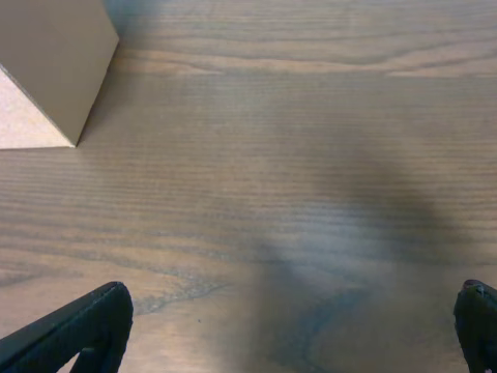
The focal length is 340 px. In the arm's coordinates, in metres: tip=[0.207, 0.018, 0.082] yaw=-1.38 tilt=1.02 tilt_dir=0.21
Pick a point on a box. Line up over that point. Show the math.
Box: at (38, 42)
Where the gripper would land: (296, 353)
Offset right in the image ≈ -0.163 m
Offset up in the image ≈ 0.170 m
Image right, in the arm's axes = (cos(yaw), sin(yaw)) = (cos(-1.38), sin(-1.38)) = (0.190, -0.982)
Image up, in the arm's axes = (-sin(yaw), cos(yaw)) = (0.982, 0.190)
Move = offset right × image right + offset up × image up = -0.163 × (0.190, -0.982) + 0.170 × (0.982, 0.190) = (0.136, 0.192) m
Target = tip + move = (0.207, 0.018) + (0.136, 0.192) = (0.343, 0.210) m
Length of the move = √(0.136² + 0.192²) = 0.235 m
Lined up to begin with (within 0.02 m)? 0.235 ≥ 0.02, so no
